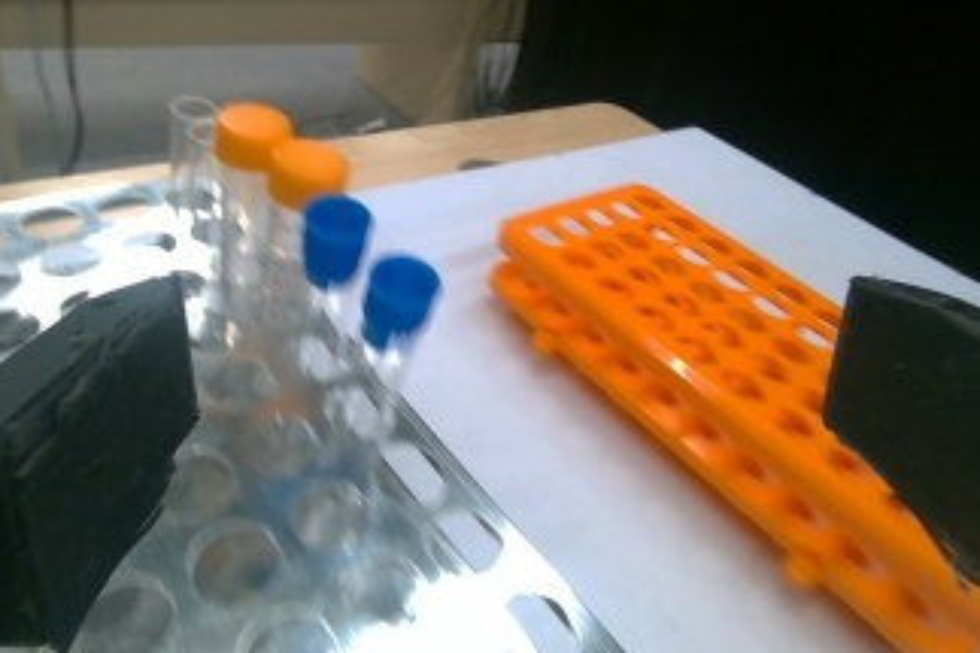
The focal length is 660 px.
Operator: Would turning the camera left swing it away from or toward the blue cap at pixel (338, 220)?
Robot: toward
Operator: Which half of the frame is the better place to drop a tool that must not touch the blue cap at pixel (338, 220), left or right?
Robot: right
